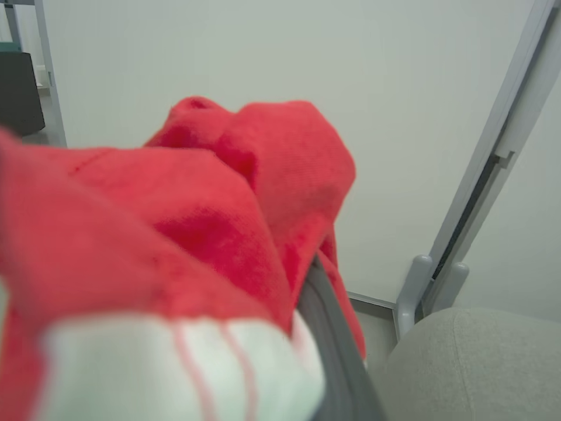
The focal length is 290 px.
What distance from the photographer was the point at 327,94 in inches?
21.78

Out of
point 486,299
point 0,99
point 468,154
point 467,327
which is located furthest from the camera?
point 0,99

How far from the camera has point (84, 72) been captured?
0.665m

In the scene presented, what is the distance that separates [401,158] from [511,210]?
0.811 ft

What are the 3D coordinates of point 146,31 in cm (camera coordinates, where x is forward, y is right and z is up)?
(58.6, -28.2, 37.5)

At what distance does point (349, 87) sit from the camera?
21.17 inches

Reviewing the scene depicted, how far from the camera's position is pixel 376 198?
62.3 centimetres

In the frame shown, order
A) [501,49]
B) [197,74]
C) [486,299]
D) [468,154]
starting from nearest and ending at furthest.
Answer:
[501,49]
[468,154]
[197,74]
[486,299]

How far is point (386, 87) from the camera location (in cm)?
52.2

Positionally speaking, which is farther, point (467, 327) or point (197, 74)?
point (197, 74)

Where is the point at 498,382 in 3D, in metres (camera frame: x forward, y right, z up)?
(0.274, 0.218, -0.172)

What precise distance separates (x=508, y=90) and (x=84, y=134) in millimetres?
954

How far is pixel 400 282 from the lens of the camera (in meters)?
0.705

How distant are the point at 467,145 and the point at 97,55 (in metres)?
0.814

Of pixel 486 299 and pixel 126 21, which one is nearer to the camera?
pixel 126 21

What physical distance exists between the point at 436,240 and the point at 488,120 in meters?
0.263

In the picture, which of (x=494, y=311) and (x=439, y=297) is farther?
(x=439, y=297)

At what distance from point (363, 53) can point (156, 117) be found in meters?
0.473

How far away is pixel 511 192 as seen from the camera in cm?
54.7

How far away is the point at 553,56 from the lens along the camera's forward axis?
437 mm

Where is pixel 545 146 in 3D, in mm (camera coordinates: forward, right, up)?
(495, 479, 116)

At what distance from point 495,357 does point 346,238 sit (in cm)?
40.4

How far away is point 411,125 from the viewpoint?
0.540m
